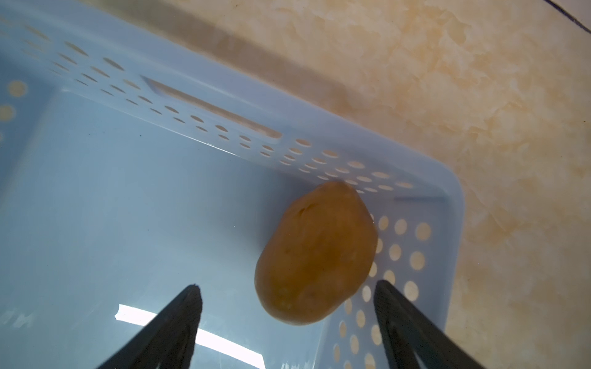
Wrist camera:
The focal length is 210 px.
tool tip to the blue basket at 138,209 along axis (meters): 0.05
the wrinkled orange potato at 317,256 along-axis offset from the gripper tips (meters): 0.02
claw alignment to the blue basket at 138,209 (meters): left: 0.10, then up: 0.01
